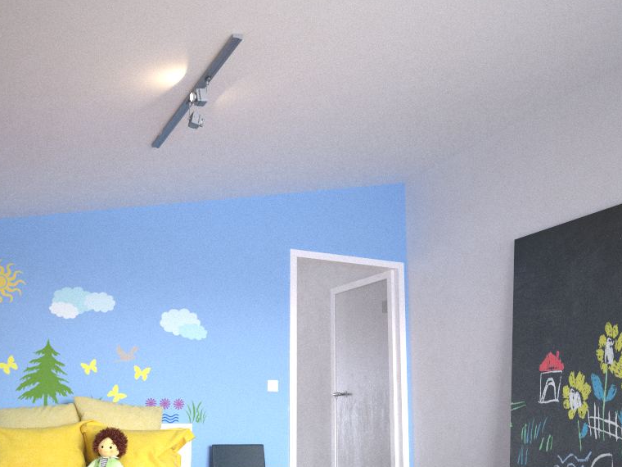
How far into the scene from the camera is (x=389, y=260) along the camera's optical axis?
5.93 m

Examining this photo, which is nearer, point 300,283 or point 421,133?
point 421,133

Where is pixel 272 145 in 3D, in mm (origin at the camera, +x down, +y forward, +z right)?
(-519, 4354, -232)

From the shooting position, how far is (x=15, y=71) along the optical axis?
2751mm

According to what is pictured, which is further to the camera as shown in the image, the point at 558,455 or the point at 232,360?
the point at 232,360

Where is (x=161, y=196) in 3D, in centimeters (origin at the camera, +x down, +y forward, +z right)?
(-25, 494, -102)

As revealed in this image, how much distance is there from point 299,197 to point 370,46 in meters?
2.52

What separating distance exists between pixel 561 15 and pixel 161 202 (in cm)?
288

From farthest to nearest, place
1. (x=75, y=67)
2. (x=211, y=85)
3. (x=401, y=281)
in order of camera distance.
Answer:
1. (x=401, y=281)
2. (x=211, y=85)
3. (x=75, y=67)

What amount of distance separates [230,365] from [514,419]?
1.95 metres

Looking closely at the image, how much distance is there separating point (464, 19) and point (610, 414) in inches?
86.2

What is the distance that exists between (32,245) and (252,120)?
1839 millimetres

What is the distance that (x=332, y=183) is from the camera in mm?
5669

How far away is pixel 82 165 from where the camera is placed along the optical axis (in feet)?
13.0

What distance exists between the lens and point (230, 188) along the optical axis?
5.14 m

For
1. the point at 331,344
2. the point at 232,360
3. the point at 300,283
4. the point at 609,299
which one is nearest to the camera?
the point at 609,299

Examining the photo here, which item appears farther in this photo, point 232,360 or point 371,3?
point 232,360

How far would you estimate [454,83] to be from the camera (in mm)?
3983

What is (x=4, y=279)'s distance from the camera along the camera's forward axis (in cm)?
454

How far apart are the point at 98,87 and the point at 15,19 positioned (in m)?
0.65

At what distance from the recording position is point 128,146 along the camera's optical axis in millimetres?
3822

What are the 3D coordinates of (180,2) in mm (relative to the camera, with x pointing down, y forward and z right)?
(-785, 2530, -446)

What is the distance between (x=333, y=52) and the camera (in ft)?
10.6
